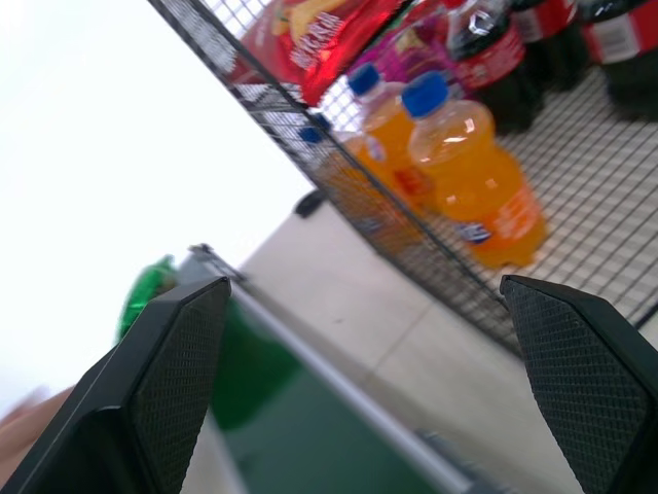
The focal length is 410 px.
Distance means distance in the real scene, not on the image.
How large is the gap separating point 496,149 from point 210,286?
0.24 m

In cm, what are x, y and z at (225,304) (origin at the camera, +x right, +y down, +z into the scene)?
(-2.5, 1.3, 9.9)

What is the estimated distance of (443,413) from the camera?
10.84 inches

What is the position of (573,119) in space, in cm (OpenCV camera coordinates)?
(23.5, -12.5, 38.2)

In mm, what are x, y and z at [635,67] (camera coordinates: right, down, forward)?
(224, -133, 289)

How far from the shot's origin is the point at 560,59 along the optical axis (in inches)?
15.33

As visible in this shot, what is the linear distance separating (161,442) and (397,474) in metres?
0.16

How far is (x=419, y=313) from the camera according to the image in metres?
0.35

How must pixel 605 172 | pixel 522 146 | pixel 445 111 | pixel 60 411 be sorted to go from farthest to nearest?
pixel 522 146 → pixel 605 172 → pixel 445 111 → pixel 60 411

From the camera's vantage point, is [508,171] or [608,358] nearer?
[608,358]

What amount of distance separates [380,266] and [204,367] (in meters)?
0.35

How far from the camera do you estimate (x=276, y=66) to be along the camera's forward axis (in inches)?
8.77

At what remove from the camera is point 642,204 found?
0.28 meters

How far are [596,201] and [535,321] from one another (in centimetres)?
27.6

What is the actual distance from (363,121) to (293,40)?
0.18 m

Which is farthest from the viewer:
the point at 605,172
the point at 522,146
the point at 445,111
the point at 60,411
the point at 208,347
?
the point at 522,146

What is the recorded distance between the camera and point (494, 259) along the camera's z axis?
0.31m

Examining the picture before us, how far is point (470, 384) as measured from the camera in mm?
277

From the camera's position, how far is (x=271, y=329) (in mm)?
348

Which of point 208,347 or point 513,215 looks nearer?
point 208,347

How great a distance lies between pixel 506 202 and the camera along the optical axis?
0.28m

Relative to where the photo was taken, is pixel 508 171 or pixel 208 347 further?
pixel 508 171

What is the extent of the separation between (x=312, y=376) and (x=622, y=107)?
321 millimetres
